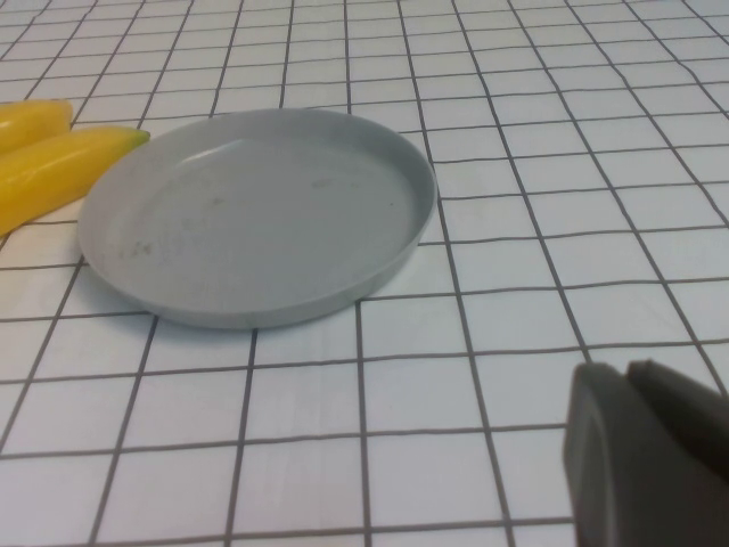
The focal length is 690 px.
The estimated depth of the grey plate at column 263, row 210 from the camera is 15.5 in.
The camera sees the surface at column 230, row 286 at a depth of 13.5 in.
Looking through the camera, the surface at column 428, row 302 is about 13.0 in away.
Looking at the surface at column 227, row 468 and the surface at column 445, row 347, the one further back is the surface at column 445, row 347.
The distance between the lens and the surface at column 220, row 251 is 14.4 in.
